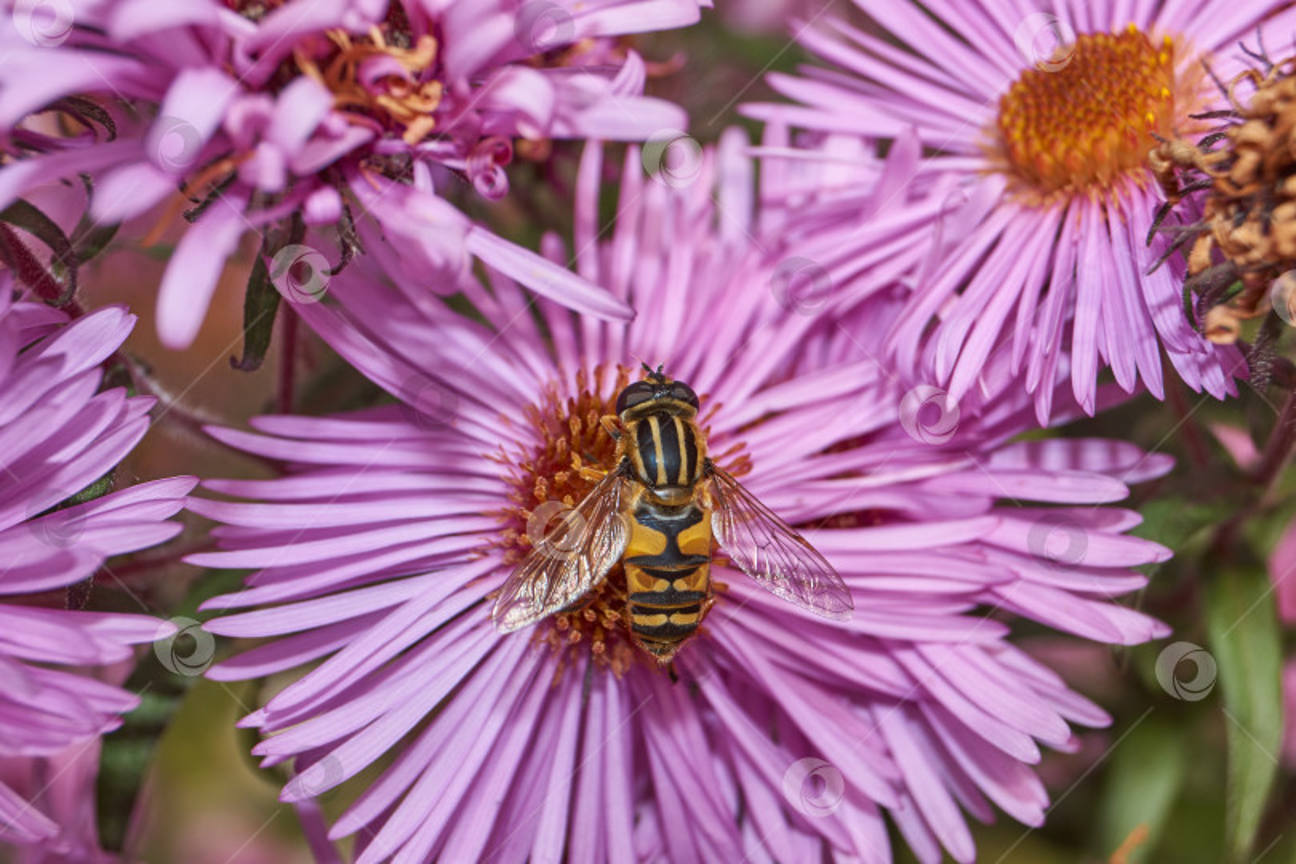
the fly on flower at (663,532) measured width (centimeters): 1.3
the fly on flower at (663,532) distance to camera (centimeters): 8.2
